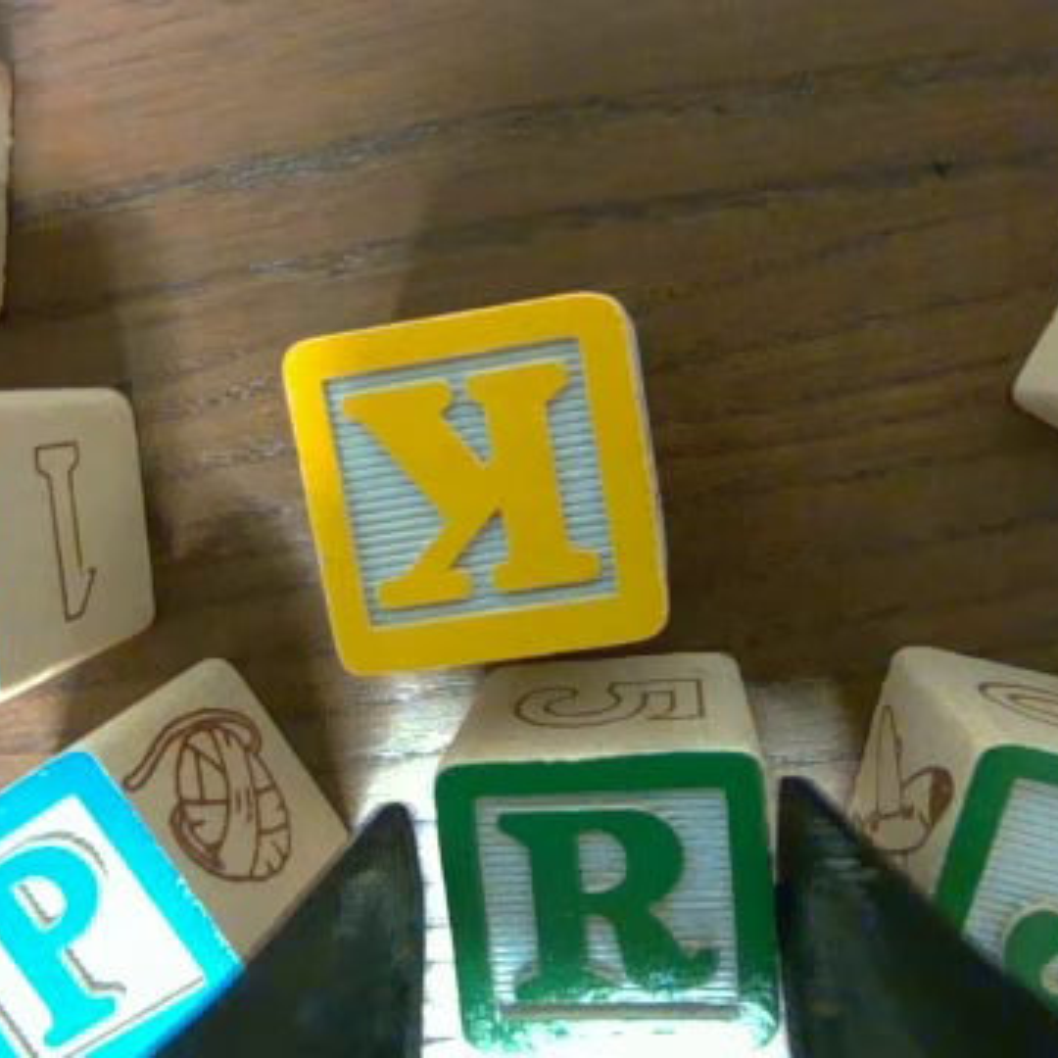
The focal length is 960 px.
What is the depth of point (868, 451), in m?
0.108
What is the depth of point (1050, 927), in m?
0.083
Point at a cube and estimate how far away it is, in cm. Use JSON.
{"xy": [471, 427], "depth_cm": 8.2}
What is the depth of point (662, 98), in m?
0.105
